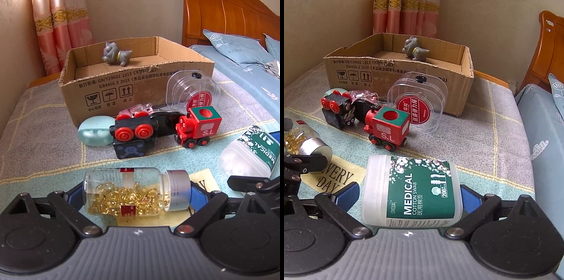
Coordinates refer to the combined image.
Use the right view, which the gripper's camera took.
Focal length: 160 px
Which is the more faraway one, the white cotton swab jar @ 411,191 or the spot at 344,205?

The white cotton swab jar @ 411,191

Estimate how far from the lens the bottle @ 299,137 is. (Unit: cm)

13.8 cm

Which is nearest the camera out of the spot at 399,21 and the spot at 478,163?

The spot at 478,163

What's the range from the camera to the spot at 490,142? (Unit: cm)

23.9 cm

Depth of the spot at 457,92 from the viewer? (Unit: cm)

22.9 cm

